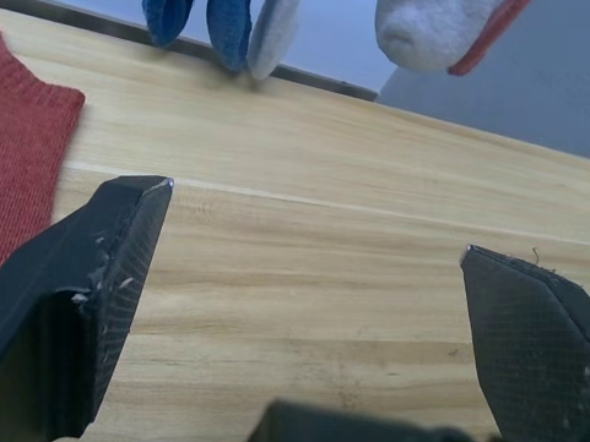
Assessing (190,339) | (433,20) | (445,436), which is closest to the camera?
(445,436)

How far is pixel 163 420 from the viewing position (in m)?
0.193

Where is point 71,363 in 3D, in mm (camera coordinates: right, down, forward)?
(-30, 19, 64)

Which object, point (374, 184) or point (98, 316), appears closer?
point (98, 316)

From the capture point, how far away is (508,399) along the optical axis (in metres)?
0.085

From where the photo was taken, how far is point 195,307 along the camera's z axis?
0.742 ft

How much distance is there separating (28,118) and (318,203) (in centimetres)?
15.9

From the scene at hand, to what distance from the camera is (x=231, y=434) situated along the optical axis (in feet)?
0.643

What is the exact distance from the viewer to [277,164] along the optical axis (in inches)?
11.72

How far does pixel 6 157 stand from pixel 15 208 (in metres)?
0.030

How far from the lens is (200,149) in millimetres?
285

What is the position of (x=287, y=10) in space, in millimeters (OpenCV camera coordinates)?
(-4, -117, 262)

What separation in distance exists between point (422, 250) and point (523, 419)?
207 mm

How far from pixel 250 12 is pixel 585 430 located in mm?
256

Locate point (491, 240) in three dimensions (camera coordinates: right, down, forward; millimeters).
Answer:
(122, 12, 300)

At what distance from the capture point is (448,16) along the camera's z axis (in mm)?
294

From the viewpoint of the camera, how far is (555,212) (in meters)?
0.331

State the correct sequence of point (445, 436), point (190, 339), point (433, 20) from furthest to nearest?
1. point (433, 20)
2. point (190, 339)
3. point (445, 436)

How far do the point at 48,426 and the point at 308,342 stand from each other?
171 millimetres

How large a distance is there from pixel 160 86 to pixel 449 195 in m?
0.201

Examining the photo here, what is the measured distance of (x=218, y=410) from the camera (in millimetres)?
200

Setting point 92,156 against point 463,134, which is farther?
point 463,134

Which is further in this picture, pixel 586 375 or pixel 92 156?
pixel 92 156
